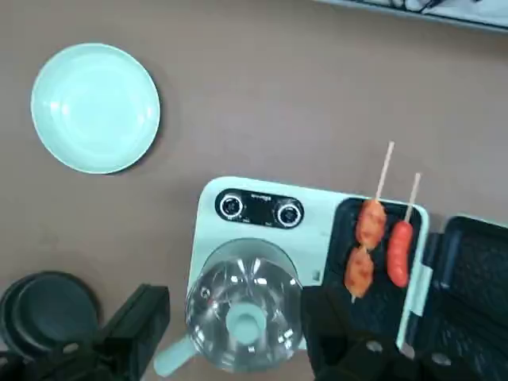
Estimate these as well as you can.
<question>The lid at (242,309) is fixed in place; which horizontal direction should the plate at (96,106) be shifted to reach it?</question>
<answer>Right.</answer>
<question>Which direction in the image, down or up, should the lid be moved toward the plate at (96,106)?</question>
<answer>Up.</answer>
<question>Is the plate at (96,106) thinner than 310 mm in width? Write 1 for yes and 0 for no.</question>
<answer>1</answer>
